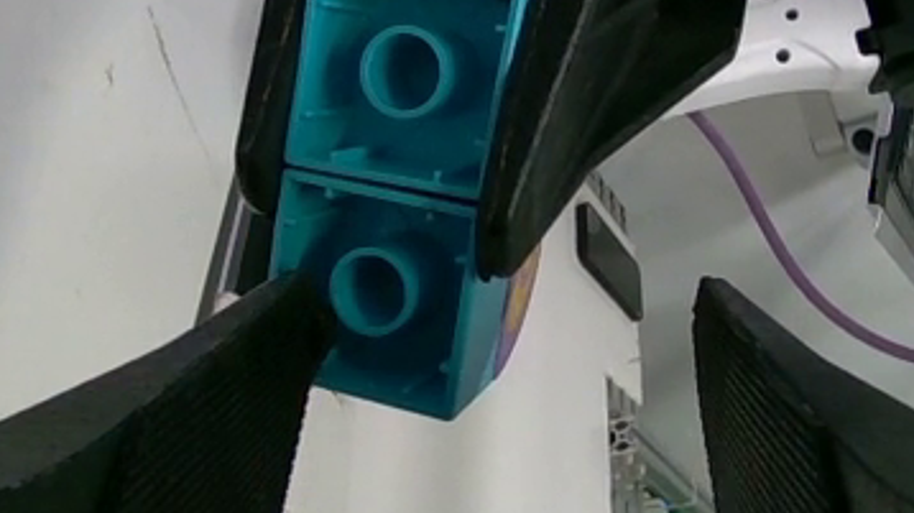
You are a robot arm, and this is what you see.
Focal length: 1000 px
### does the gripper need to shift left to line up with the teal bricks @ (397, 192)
Yes

